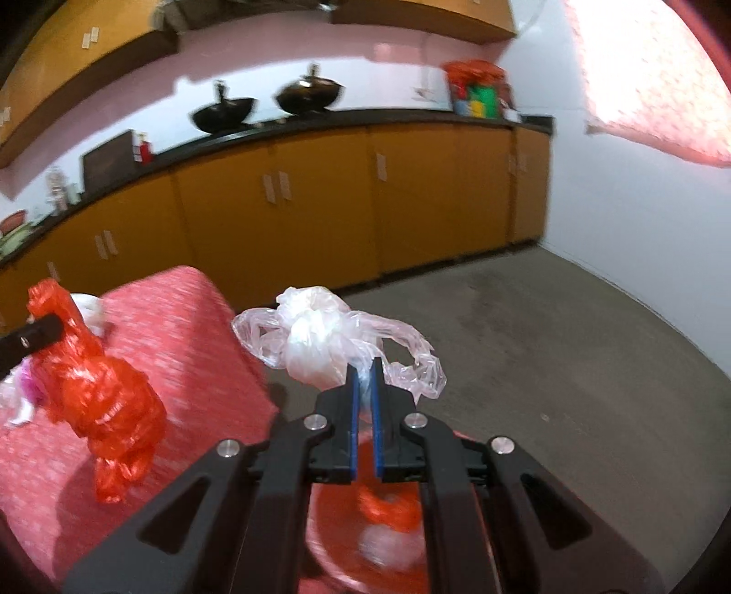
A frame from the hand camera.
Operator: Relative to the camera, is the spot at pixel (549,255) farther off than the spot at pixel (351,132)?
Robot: yep
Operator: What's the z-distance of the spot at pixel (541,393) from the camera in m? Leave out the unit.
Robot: 0.677
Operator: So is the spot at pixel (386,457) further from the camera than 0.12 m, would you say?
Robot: nope
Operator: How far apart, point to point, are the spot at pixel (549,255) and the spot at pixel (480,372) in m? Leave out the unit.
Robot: 1.110
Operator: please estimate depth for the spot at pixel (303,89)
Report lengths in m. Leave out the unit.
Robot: 0.913
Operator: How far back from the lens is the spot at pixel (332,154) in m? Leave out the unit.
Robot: 0.933
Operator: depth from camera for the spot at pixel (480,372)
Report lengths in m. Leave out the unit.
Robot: 0.799
